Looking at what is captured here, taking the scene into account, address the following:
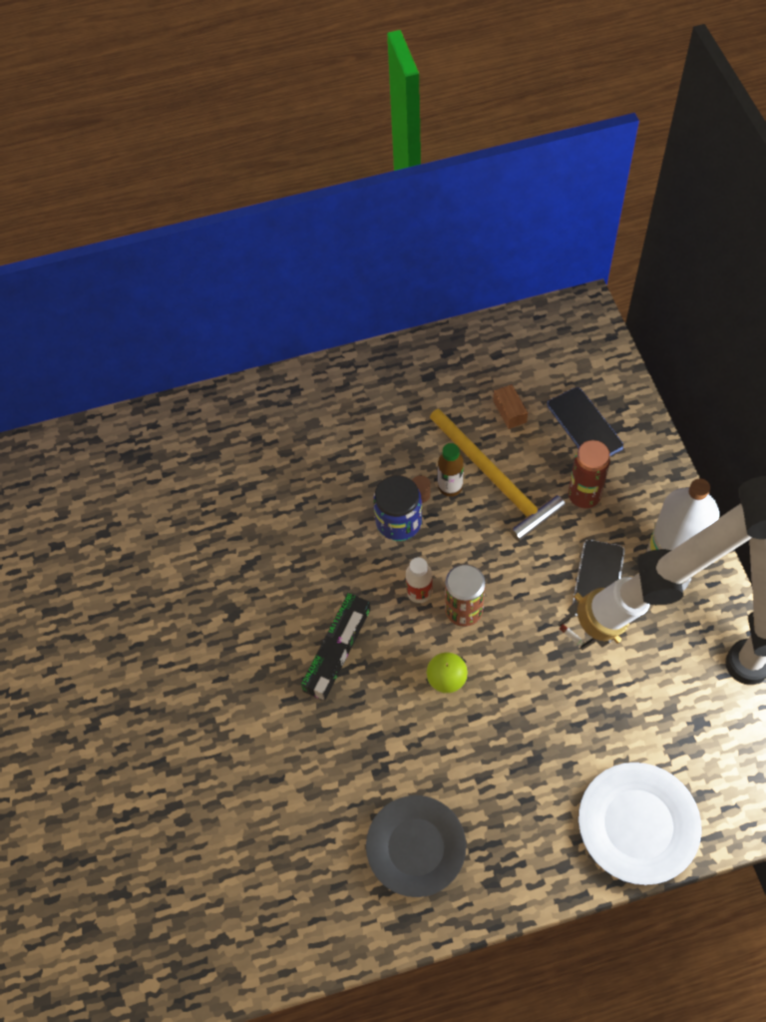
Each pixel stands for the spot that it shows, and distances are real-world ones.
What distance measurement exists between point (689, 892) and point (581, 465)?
1229 mm

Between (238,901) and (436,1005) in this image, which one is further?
(436,1005)

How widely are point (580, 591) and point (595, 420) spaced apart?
359 mm

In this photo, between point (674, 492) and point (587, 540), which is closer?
point (674, 492)

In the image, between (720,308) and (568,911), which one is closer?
(568,911)

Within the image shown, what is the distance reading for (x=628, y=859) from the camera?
180.3 cm

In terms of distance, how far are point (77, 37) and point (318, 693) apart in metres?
3.159

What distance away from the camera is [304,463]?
85.84 inches

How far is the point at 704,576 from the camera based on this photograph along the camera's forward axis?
2.033 metres

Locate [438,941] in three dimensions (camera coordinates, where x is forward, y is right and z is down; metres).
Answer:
(1.764, 0.085, 0.661)

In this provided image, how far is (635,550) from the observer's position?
6.769ft

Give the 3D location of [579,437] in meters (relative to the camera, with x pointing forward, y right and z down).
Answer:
(2.171, 0.372, -0.139)

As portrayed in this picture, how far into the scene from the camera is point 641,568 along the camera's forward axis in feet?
5.246

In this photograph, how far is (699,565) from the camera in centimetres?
153.2

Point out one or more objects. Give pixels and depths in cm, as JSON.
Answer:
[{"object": "jar", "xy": [397, 508], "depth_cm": 200.5}, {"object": "bottle", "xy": [450, 470], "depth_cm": 205.1}]

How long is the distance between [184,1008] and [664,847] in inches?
30.73

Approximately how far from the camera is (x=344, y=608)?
6.540 ft

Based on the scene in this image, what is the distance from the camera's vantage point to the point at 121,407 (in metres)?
2.260
